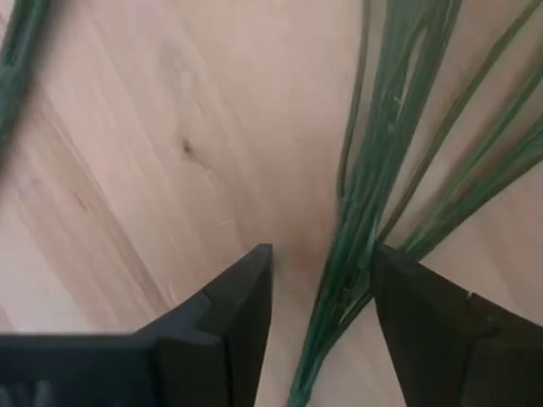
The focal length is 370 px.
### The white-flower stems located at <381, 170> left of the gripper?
No

